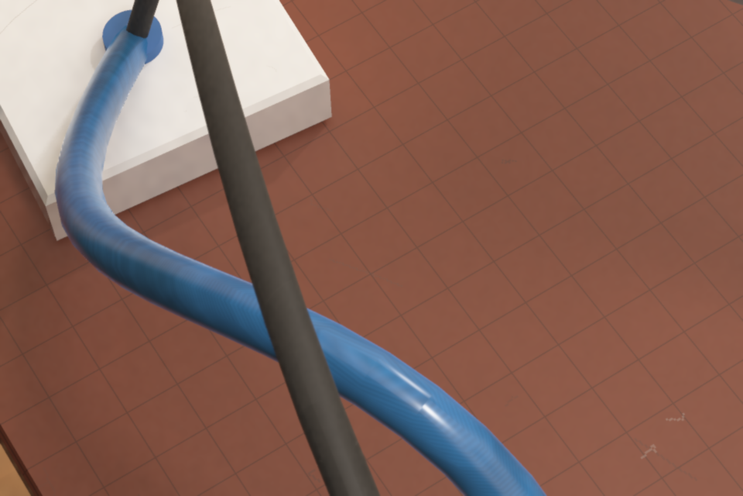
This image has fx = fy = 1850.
The estimated depth of the surface at <132, 283> from the camera is 42.3 cm.
Looking through the camera, the surface at <624, 22> is about 64.6 cm away.
Measured from the camera, the surface at <250, 75> is 60.7 cm away.
From the surface at <624, 22> to the surface at <292, 341> it is 37.2 cm.
